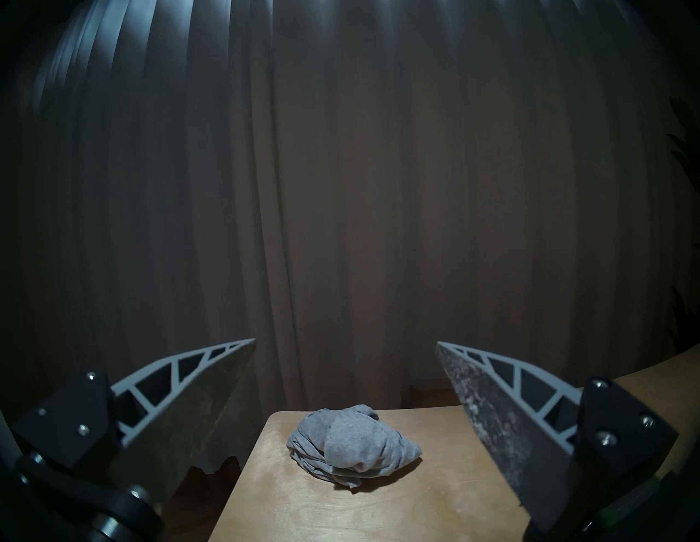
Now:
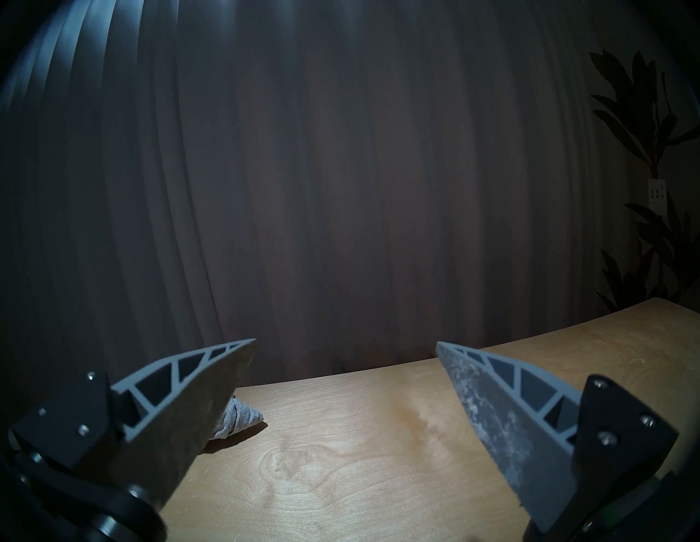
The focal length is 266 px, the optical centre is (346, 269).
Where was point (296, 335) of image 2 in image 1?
[373, 349]
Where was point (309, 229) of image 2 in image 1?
[400, 240]
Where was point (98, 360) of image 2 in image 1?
[157, 354]
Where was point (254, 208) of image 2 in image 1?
[345, 214]
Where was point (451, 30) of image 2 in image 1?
[552, 53]
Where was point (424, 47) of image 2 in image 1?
[528, 66]
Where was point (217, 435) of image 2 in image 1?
[384, 472]
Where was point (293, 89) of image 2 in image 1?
[396, 95]
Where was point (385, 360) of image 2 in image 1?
hidden
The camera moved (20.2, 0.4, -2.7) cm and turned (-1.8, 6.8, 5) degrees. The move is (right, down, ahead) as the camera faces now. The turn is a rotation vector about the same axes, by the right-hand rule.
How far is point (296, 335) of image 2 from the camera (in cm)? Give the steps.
In image 1: (373, 349)
Lens distortion: small
Without the rotation = (373, 349) rotated by (1.8, -6.8, -5) degrees = (348, 338)
Shift in x = 348 - 296 = 52 px
Pixels from centre = 348 - 346 = 2 px
Depth = (focal length * move right - pixels from centre * move ahead) / shift = (266 * 20.2 - 2 * (-2.7)) / 52 = (5373.2 - (-5.4)) / 52 = 5378.6 / 52 = 103.4 cm
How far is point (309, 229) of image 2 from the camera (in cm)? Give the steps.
In image 1: (400, 240)
Lens distortion: small
Without the rotation = (400, 240) rotated by (1.8, -6.8, -5) degrees = (365, 229)
Shift in x = 365 - 309 = 56 px
Pixels from centre = 365 - 346 = 19 px
Depth = (focal length * move right - pixels from centre * move ahead) / shift = (266 * 20.2 - 19 * (-2.7)) / 56 = (5373.2 - (-51.3)) / 56 = 5424.5 / 56 = 96.9 cm
